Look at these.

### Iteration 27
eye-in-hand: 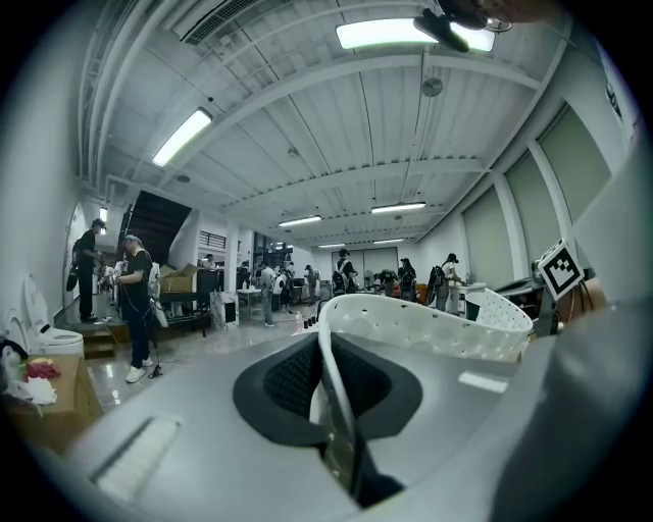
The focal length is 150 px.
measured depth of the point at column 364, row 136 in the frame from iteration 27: 1.73 metres.

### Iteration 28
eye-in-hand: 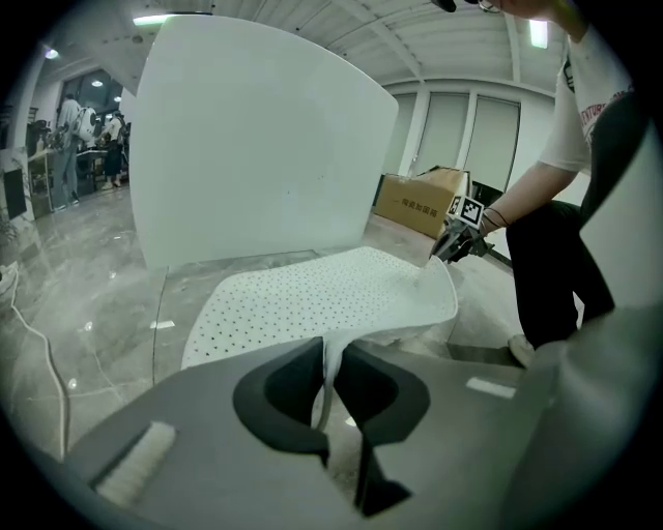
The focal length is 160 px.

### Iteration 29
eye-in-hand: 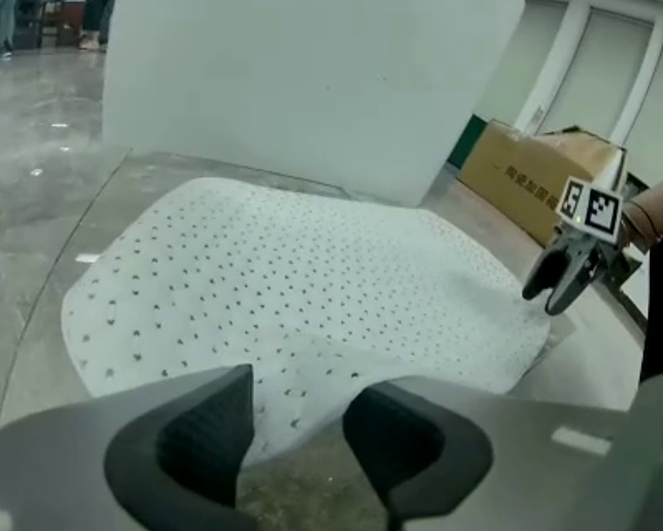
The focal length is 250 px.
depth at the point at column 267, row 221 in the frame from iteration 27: 4.57 metres.
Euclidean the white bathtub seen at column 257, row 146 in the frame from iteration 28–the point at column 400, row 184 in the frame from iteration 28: 1.50 metres.
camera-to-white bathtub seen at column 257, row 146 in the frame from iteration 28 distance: 0.28 metres.
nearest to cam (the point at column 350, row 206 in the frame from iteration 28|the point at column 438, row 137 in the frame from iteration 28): The point at column 350, row 206 in the frame from iteration 28.
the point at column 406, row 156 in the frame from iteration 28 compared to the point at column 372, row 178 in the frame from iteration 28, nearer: The point at column 372, row 178 in the frame from iteration 28.
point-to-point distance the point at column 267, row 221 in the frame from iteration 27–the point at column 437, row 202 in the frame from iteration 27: 4.92 metres.
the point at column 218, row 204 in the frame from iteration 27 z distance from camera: 3.24 metres.
